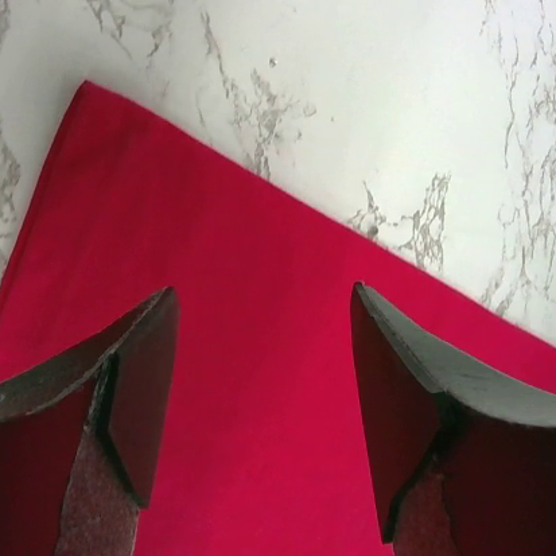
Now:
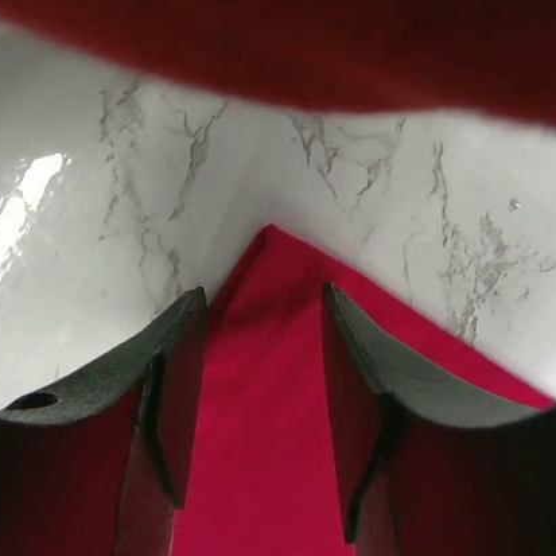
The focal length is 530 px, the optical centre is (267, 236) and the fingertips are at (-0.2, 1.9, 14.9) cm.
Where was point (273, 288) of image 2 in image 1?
[94, 138]
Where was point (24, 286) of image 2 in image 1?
out of view
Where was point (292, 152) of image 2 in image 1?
[86, 20]
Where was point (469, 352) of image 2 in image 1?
[268, 186]
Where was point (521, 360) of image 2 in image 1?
[310, 191]
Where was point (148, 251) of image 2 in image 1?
out of view
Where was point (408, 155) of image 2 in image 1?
[183, 23]
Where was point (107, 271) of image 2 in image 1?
out of view
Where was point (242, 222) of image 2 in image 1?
[54, 79]
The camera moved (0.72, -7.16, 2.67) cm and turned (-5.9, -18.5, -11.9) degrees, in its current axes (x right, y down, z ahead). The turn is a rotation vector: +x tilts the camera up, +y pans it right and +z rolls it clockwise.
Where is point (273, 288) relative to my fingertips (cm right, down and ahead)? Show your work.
Match in image 1: (94, 138)
Lens distortion: small
Without the rotation = (94, 138) rotated by (5.9, 18.5, 11.9) degrees = (297, 70)
Disparity in y = 70 − 288 = -218 px
Pixels from centre = 70 − 236 = -166 px
Depth = (focal length × move down − pixels from centre × move ahead) / disparity = (530 × (-7.16) − (-166) × 2.67) / (-218) = (-3794.8 − (-443.22)) / (-218) = -3351.58 / (-218) = 15.4 cm
Right of the camera = (x − centre x) × depth / focal length = (273 − 267) × 15.4 / 530 = 0.2 cm
Down from the camera = (y − centre y) × depth / focal length = (288 − 236) × 15.4 / 530 = 1.5 cm
Offset = (right, down, depth) − fingertips = (0.2, 1.5, 15.4) − (-0.2, 1.9, 14.9) = (0.4, -0.4, 0.5) cm
Between the fingers? maybe
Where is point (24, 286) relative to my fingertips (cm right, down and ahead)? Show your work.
Match in image 1: out of view, so can't triangulate
Depth by eye ≈ 14.4 cm
Right of the camera = (x − centre x) × depth / focal length = (24 − 267) × 14.4 / 530 = -6.6 cm
Down from the camera = (y − centre y) × depth / focal length = (286 − 236) × 14.4 / 530 = 1.4 cm
Offset = (right, down, depth) − fingertips = (-6.6, 1.4, 14.4) − (-0.2, 1.9, 14.9) = (-6.4, -0.5, -0.5) cm
Between the fingers? no
